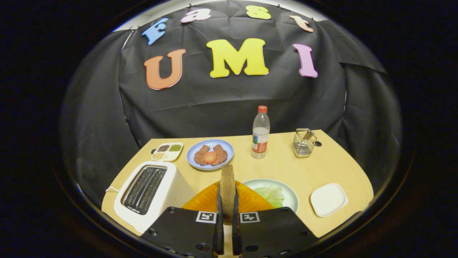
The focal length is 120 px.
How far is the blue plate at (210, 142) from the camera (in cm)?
51.1
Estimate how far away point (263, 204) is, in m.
0.080
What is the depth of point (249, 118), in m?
0.728
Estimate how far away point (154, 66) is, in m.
0.514
